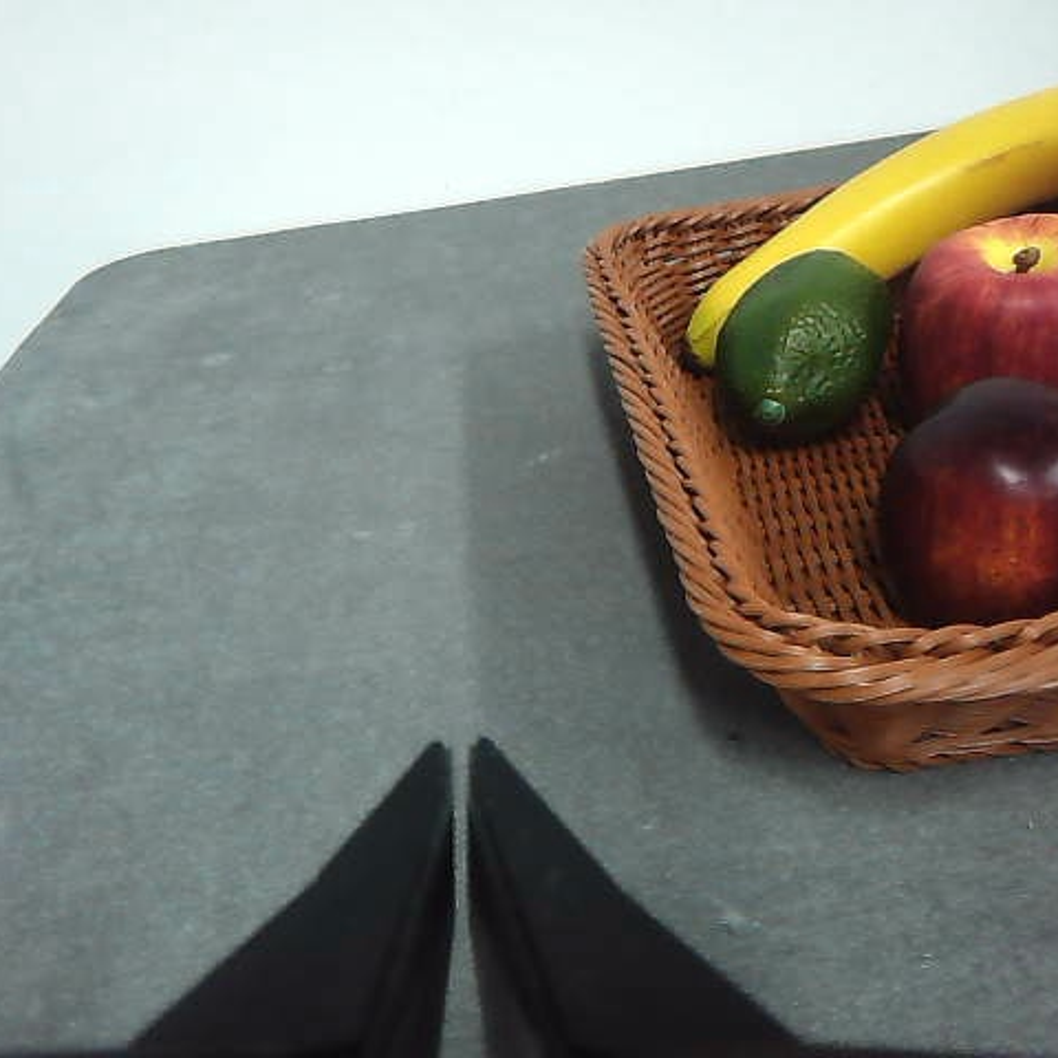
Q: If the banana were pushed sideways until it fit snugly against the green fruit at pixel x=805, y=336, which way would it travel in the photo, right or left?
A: left
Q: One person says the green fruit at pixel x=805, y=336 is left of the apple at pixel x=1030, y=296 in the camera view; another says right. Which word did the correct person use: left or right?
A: left
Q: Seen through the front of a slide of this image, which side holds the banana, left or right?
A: right
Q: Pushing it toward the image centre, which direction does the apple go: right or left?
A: left
